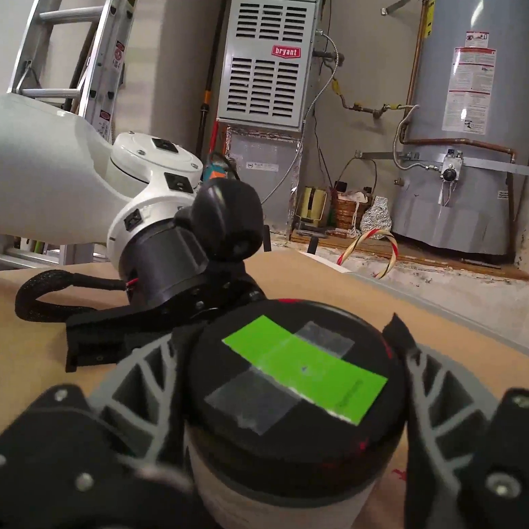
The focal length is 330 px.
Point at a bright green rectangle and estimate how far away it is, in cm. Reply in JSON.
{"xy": [304, 373], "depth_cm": 9.4}
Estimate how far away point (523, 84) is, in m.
1.32
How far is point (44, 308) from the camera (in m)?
0.24
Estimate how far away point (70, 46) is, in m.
1.28
